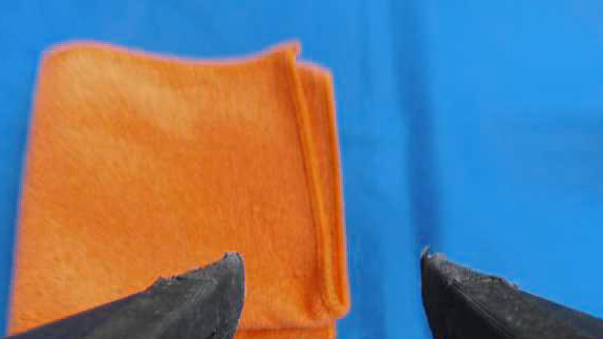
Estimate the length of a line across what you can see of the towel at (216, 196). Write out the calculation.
Real span ≈ 14.6 cm
Edges: (21, 196), (341, 197)
Span in pixels = √((341 − 21)² + (197 − 196)²) = 320 px
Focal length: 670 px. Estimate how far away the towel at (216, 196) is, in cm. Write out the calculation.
Depth = focal length × real span / span in pixels = 670 × 14.6 / 320 = 30.6 cm
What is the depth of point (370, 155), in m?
0.344
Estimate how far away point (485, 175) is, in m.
0.343
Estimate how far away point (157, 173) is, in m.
0.313
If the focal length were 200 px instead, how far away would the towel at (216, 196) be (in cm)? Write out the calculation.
Depth = focal length × real span / span in pixels = 200 × 14.6 / 320 = 9.1 cm
